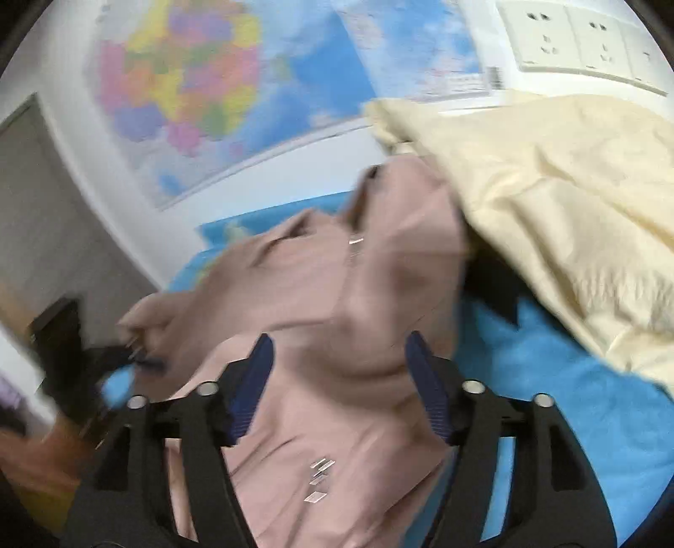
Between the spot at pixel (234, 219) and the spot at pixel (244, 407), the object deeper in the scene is the spot at pixel (234, 219).
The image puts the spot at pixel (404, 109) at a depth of 7.9 in.
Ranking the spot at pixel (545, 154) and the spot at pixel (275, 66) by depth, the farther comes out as the spot at pixel (275, 66).
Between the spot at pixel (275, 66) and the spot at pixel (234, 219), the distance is 13.7 in.
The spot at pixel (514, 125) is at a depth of 6.6 in.
